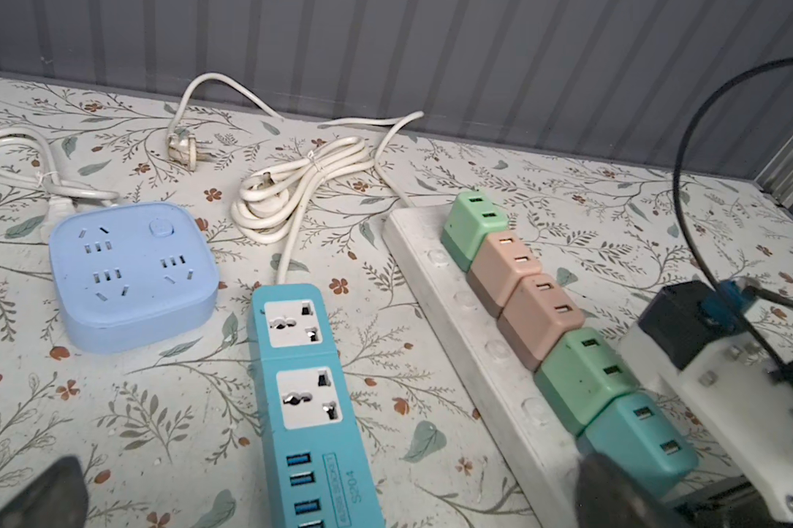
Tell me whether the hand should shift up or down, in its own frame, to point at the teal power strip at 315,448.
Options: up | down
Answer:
down
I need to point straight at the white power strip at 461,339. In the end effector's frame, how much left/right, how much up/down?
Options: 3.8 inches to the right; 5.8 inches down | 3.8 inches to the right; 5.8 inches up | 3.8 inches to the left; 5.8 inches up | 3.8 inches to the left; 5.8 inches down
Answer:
3.8 inches to the right; 5.8 inches down
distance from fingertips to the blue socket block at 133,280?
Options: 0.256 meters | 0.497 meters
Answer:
0.256 meters
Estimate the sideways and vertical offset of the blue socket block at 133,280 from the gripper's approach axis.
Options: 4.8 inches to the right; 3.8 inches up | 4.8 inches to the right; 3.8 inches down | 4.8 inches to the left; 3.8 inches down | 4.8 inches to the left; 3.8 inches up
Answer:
4.8 inches to the left; 3.8 inches down
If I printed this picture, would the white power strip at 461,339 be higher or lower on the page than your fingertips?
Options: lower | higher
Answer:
higher
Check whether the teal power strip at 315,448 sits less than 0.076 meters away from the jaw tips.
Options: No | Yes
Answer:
No
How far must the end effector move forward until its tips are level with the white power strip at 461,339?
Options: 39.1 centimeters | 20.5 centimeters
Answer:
20.5 centimeters
